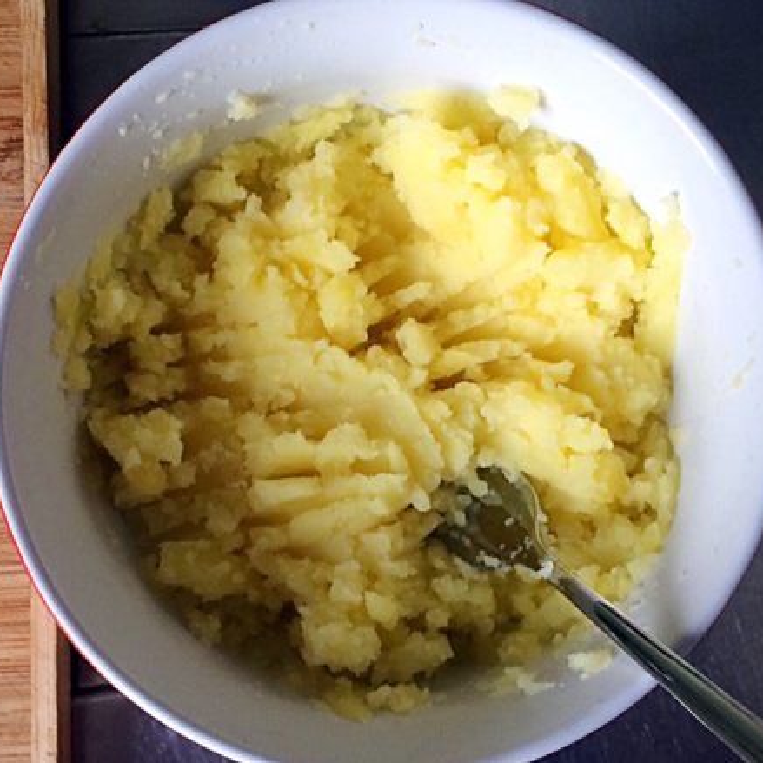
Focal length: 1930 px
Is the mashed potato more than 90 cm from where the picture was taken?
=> no
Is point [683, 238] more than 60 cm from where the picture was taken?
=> no
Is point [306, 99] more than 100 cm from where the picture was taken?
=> no
